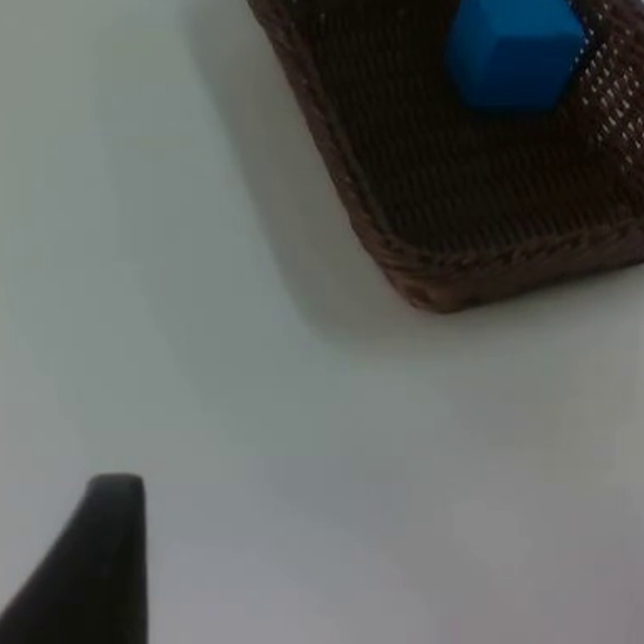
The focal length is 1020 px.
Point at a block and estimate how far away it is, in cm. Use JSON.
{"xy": [516, 42], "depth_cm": 53.3}
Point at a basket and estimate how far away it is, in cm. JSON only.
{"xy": [308, 111], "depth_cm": 49.9}
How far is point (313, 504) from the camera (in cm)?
43.2
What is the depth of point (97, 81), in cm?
61.8
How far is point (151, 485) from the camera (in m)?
0.44
